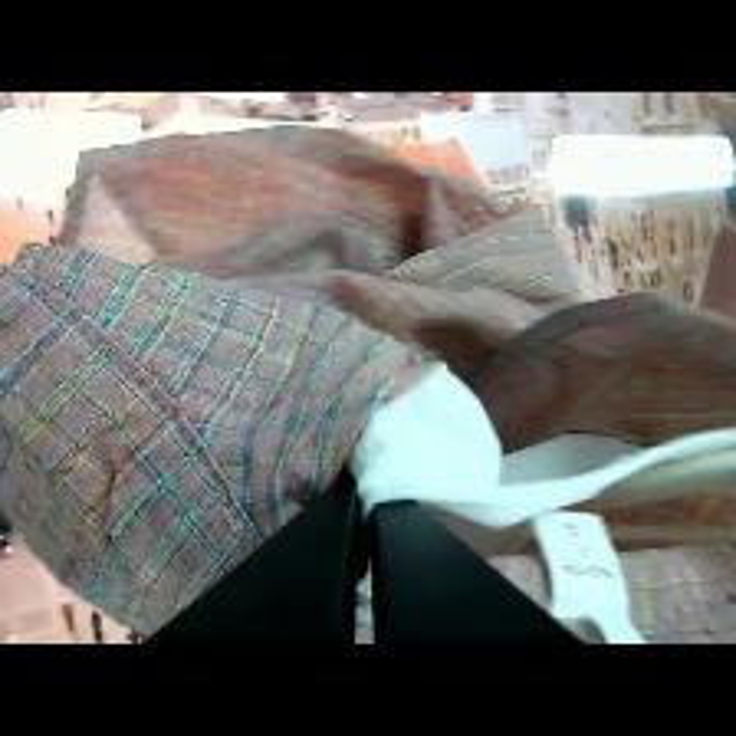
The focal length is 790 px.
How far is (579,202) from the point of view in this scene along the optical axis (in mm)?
551

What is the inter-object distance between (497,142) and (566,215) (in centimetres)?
7.1

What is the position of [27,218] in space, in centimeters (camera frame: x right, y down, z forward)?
(-15.5, -8.0, 38.8)

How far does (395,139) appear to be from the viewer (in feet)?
1.593

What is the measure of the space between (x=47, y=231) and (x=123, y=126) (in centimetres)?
6.9

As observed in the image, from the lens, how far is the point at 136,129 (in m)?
0.413

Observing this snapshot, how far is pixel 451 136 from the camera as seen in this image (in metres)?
0.505

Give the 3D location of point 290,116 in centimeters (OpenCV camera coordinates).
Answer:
(-3.0, -15.2, 45.5)

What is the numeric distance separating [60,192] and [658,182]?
42.4cm

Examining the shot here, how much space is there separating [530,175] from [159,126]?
25.1cm

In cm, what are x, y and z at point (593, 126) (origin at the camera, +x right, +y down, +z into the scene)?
(17.7, -18.1, 56.1)

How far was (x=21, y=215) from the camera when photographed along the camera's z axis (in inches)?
15.21

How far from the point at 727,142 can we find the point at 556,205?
0.614ft

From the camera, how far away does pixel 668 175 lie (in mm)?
590

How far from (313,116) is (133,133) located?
108 millimetres

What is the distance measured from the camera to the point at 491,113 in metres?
0.516

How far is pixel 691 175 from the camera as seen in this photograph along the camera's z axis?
23.70 inches

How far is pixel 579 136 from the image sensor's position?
555 millimetres
